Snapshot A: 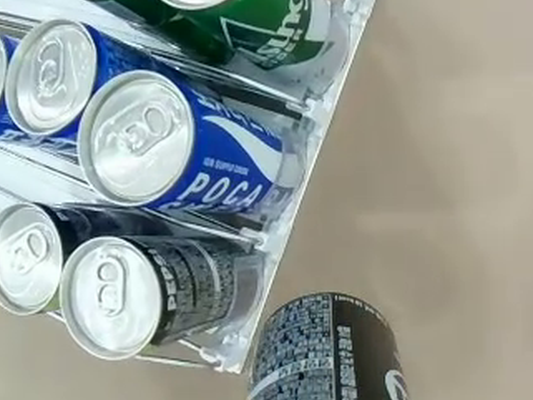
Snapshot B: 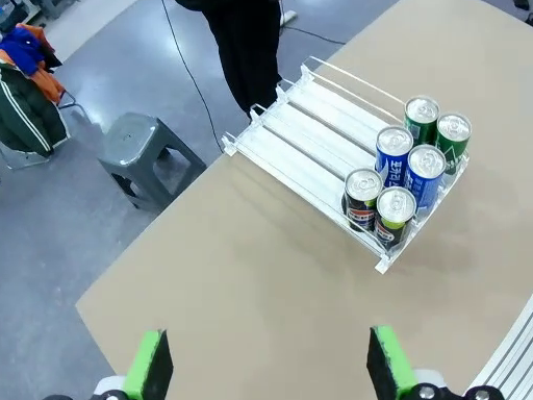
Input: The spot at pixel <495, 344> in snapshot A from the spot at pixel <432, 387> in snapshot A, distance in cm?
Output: Straight-line distance, the spot at pixel <495, 344> in snapshot A to the spot at pixel <432, 387> in snapshot A: 4.4 cm.
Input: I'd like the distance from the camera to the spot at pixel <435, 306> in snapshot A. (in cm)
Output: From where the picture was taken, the spot at pixel <435, 306> in snapshot A is about 32.1 cm away.
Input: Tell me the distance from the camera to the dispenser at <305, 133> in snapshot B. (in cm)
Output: The distance from the camera to the dispenser at <305, 133> in snapshot B comes out to 69.9 cm.
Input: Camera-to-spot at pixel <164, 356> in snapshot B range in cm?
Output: The camera is separated from the spot at pixel <164, 356> in snapshot B by 13.0 cm.
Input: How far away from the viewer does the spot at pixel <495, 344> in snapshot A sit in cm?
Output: Looking through the camera, the spot at pixel <495, 344> in snapshot A is about 30.8 cm away.
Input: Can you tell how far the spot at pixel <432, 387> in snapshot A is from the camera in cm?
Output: The depth of the spot at pixel <432, 387> in snapshot A is 31.9 cm.
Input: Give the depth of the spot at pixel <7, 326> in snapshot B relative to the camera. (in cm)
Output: The spot at pixel <7, 326> in snapshot B lies at roughly 168.6 cm from the camera.
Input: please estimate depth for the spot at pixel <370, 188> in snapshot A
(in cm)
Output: The camera sees the spot at pixel <370, 188> in snapshot A at a depth of 33.7 cm.
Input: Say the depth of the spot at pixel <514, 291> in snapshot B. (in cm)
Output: Relative to the camera, the spot at pixel <514, 291> in snapshot B sits at a depth of 48.6 cm.
